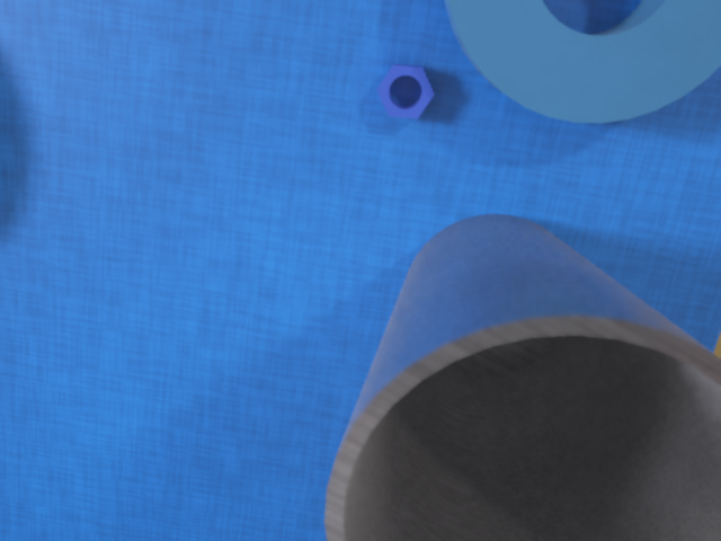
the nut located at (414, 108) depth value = 0.180 m.
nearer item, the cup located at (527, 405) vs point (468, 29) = Point (468, 29).
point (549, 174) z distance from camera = 0.190 m.
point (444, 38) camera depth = 0.181 m.
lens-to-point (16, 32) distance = 0.188 m.
